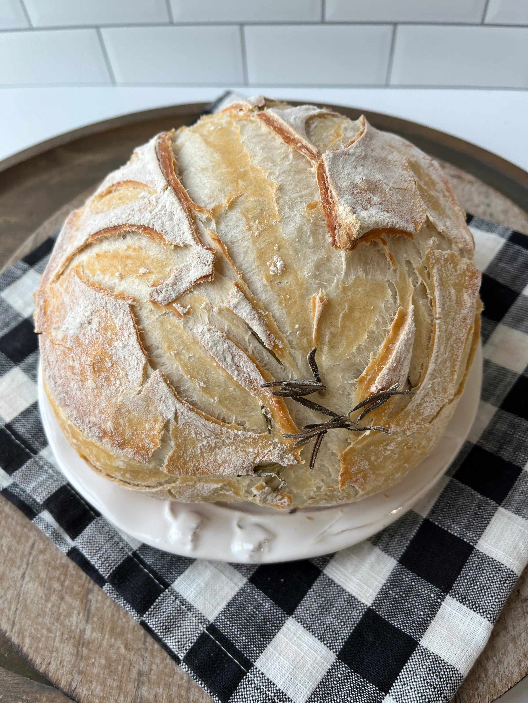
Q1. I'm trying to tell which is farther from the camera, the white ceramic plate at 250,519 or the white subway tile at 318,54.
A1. the white subway tile

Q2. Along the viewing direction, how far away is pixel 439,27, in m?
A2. roughly 0.665 metres

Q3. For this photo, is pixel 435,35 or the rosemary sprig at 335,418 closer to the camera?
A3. the rosemary sprig at 335,418

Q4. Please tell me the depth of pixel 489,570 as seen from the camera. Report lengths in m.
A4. roughly 0.428 metres

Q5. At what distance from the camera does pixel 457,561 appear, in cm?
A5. roughly 43.5 centimetres

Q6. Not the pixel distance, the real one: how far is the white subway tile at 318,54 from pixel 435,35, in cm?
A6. roughly 11.2 centimetres

